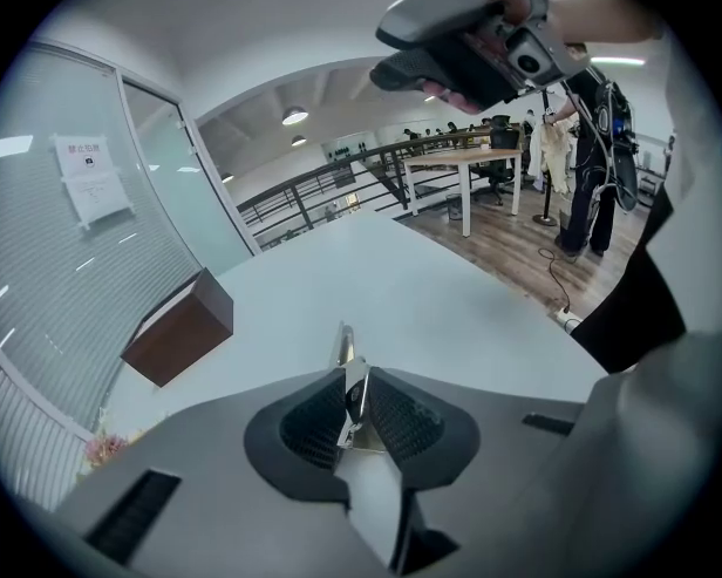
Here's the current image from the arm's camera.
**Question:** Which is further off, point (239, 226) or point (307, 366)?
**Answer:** Point (239, 226) is farther.

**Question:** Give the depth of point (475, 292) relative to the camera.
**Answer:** Somewhere near 0.18 m.

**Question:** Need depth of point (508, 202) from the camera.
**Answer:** Somewhere near 1.86 m.

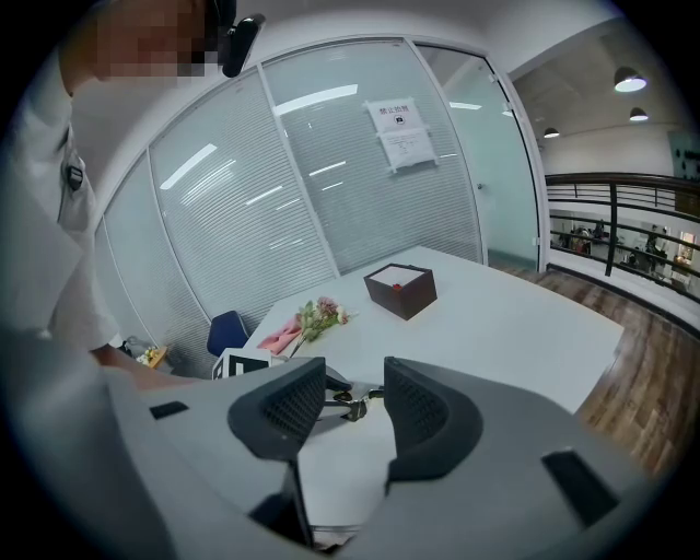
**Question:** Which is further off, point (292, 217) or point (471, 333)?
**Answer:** Point (292, 217) is farther.

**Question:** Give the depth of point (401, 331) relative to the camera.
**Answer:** Somewhere near 0.41 m.

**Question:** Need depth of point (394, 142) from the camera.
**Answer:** Somewhere near 0.82 m.

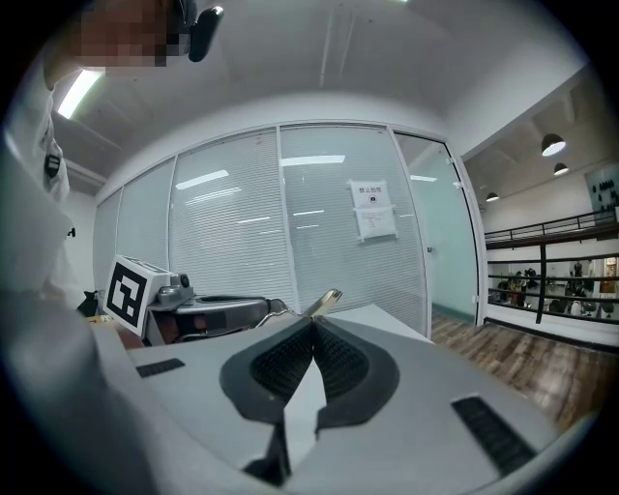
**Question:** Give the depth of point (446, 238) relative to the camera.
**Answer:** Somewhere near 1.21 m.

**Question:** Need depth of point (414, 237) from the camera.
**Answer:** Somewhere near 1.11 m.

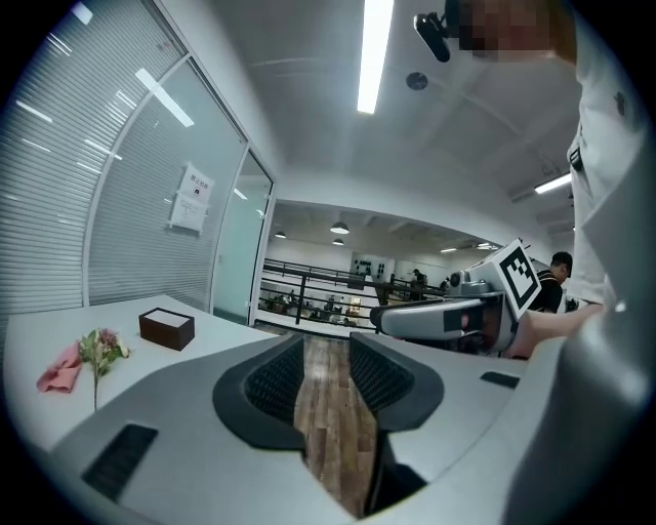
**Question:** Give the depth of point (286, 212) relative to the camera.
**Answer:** Somewhere near 3.98 m.

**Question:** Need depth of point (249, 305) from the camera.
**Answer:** Somewhere near 2.33 m.

